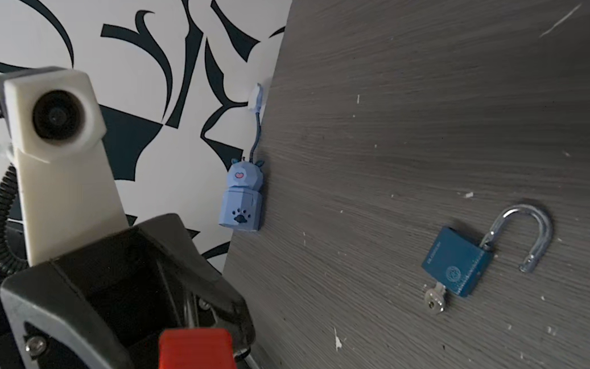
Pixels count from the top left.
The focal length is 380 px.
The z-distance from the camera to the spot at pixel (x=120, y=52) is 60.5 cm.
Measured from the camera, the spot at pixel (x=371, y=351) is 36.2 cm away.
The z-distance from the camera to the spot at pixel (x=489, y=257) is 29.7 cm.
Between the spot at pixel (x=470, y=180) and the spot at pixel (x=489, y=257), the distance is 5.8 cm.
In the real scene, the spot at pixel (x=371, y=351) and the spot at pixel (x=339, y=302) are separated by 5.8 cm, point to point.
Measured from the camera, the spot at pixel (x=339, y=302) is 40.8 cm away.
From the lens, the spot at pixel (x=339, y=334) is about 39.7 cm away.
